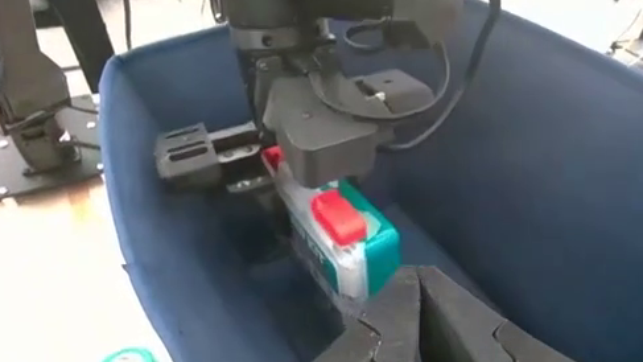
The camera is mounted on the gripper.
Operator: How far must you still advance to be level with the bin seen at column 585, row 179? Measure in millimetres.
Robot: 199 millimetres.
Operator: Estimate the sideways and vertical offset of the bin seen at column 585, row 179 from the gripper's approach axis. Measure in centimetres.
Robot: Move 13.9 centimetres right and 3.2 centimetres down.
